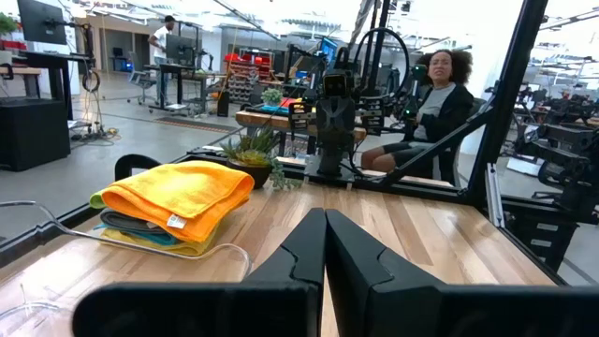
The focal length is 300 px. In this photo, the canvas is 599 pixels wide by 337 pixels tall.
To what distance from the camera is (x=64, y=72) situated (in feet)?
12.688

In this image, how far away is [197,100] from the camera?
575.5 cm

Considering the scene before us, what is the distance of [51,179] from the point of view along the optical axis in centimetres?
270.2

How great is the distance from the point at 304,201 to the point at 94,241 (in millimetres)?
389

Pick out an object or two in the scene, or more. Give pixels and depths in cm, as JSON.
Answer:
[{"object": "orange towel", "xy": [178, 191], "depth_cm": 44.0}, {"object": "teal towel", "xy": [156, 235], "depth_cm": 42.6}, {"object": "grey towel", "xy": [126, 222], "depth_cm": 42.4}, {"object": "yellow towel", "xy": [202, 245], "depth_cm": 43.3}]

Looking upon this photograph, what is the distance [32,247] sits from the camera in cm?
40.0

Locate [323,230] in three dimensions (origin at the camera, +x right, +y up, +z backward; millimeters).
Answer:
(6, -17, -84)

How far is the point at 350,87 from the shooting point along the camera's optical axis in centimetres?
69.8

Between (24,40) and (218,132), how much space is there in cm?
253.7

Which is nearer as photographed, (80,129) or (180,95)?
(80,129)

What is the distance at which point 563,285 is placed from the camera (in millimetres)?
465

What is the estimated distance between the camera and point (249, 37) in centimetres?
503.6

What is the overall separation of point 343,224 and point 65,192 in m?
3.118

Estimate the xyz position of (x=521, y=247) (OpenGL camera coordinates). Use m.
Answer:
(0.419, -0.145, -0.570)

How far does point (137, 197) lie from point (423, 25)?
489.9 cm

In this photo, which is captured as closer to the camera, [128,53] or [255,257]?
[255,257]

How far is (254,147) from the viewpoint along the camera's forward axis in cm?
70.6

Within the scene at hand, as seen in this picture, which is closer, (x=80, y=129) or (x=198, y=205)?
(x=198, y=205)
